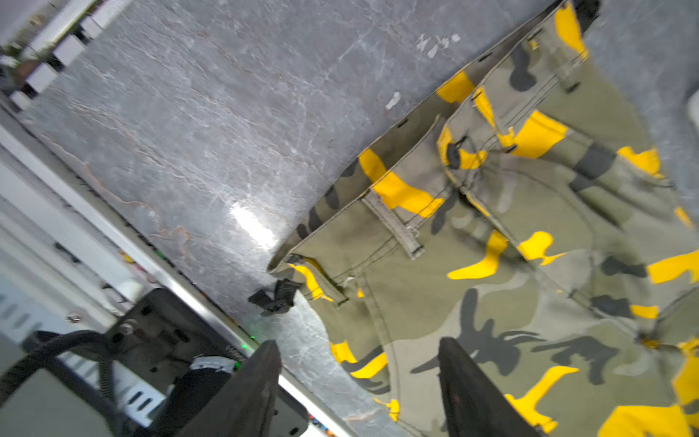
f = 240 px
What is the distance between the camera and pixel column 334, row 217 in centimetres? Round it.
18

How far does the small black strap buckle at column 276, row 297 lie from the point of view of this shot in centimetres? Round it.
21

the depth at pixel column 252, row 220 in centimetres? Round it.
21

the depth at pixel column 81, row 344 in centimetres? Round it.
18

